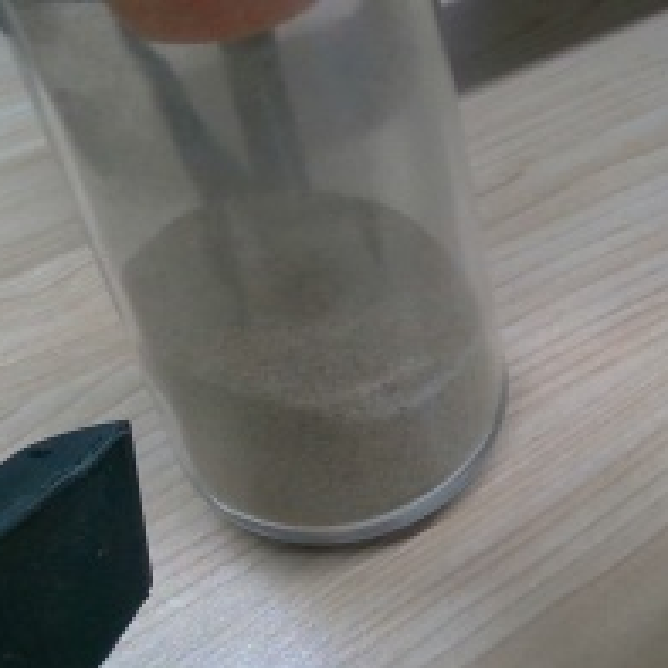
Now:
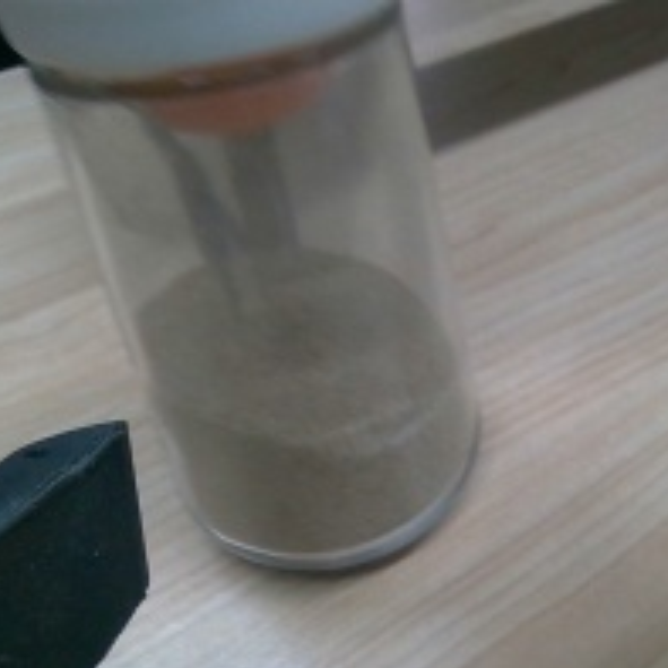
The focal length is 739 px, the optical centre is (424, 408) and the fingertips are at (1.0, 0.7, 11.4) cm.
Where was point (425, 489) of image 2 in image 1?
[446, 456]
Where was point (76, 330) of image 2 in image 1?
[77, 286]
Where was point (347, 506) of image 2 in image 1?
[360, 475]
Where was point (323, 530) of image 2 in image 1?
[334, 501]
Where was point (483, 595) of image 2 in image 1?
[510, 571]
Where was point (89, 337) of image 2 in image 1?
[91, 293]
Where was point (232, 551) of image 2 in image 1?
[237, 523]
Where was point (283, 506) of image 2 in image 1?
[289, 475]
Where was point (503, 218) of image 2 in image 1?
[532, 163]
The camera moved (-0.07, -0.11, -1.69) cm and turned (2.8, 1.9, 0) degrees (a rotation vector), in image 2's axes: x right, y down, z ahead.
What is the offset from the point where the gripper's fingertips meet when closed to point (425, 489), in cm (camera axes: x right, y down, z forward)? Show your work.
Match in image 1: (446, 456)
Lens distortion: small
With the camera's turn undone = (446, 456) rotated by (-2.8, -1.9, 0) degrees = (422, 492)
Shift in x = 422 - 425 = -3 px, too small to triangulate
Depth ≈ 19.2 cm
Right of the camera = (x - centre x) · depth / focal length = (425 - 424) · 19.2 / 739 = 0.0 cm
Down from the camera = (y - centre y) · depth / focal length = (489 - 408) · 19.2 / 739 = 2.1 cm
From the fingertips = (right, down, depth) - fingertips = (0.0, 2.1, 19.2) - (1.0, 0.7, 11.4) = (-1.0, 1.4, 7.8) cm
Would closing now pinch that exact spot? no
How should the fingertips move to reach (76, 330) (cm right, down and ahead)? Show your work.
Match in image 1: (77, 286)
Lens distortion: small
With the camera's turn undone = (77, 286) rotated by (-2.8, -1.9, 0) degrees = (49, 321)
Shift in x = 49 - 76 = -27 px
Pixels from centre = 49 - 424 = -375 px
Depth = (focal length · move right - pixels from centre · move ahead) / shift = (739 · (-0.07) - (-375) · (-1.69)) / (-27) = (-51.73 - 633.75) / (-27) = -685.48 / (-27) = 25.4 cm
Right of the camera = (x - centre x) · depth / focal length = (76 - 424) · 25.4 / 739 = -12.0 cm
Down from the camera = (y - centre y) · depth / focal length = (330 - 408) · 25.4 / 739 = -2.7 cm
From the fingertips = (right, down, depth) - fingertips = (-12.0, -2.7, 25.4) - (1.0, 0.7, 11.4) = (-13.0, -3.4, 14.0) cm
Would closing now pinch that exact spot? no
